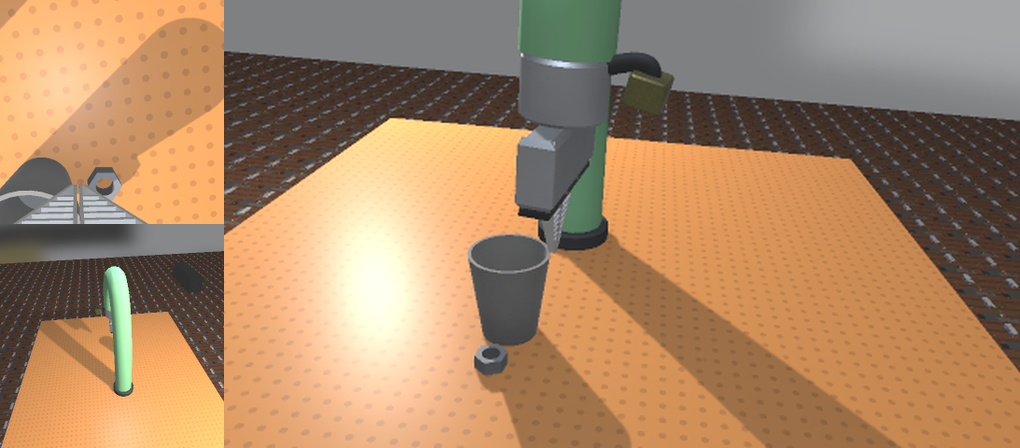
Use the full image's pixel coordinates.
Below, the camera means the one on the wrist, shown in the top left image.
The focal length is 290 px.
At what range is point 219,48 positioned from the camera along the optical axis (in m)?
0.253

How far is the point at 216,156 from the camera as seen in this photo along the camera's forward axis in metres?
0.273

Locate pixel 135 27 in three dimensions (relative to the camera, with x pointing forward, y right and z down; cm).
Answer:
(24.0, 1.8, -6.9)

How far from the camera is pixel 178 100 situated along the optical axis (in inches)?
10.13

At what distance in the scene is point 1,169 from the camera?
9.71 inches

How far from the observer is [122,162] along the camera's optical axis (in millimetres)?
261

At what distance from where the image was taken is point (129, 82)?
0.814ft

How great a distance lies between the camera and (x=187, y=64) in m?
0.252

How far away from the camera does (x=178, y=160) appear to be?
0.881 ft

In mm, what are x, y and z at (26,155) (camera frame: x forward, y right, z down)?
(247, -76, 39)
